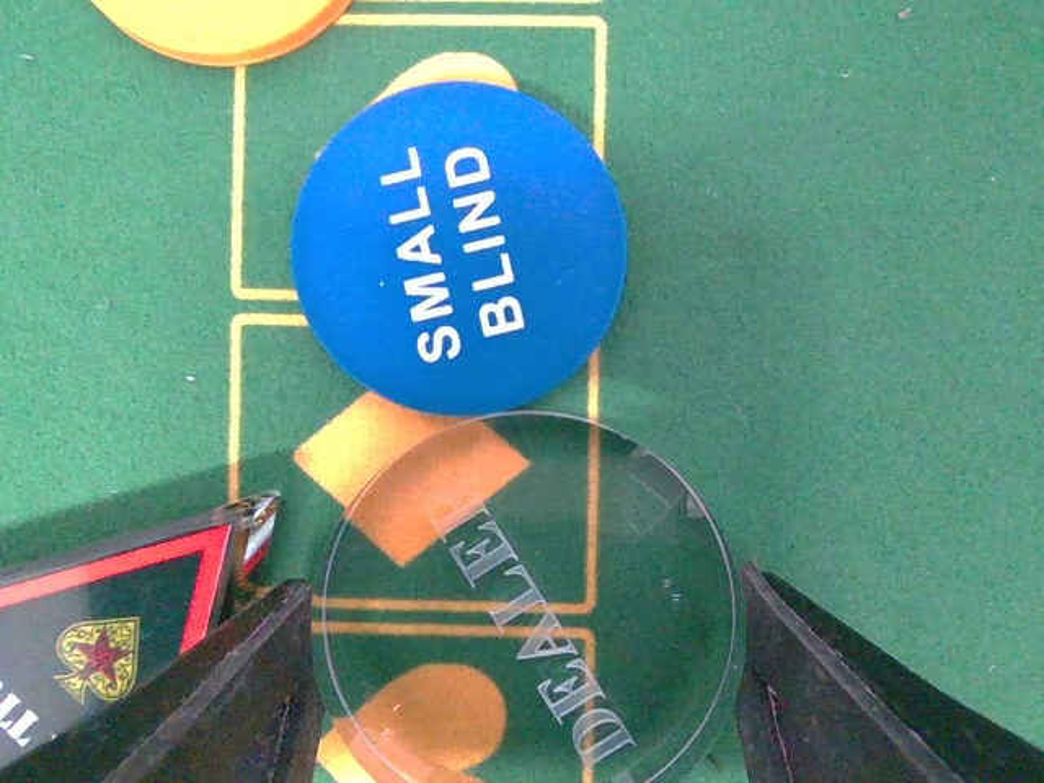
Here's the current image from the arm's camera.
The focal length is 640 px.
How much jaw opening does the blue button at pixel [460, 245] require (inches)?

roughly 1.9 in

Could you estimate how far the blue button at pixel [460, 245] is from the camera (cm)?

Depth: 9.1 cm.

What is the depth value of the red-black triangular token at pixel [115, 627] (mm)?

87 mm.

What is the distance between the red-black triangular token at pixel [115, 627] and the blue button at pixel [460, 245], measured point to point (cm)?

approx 7.1 cm

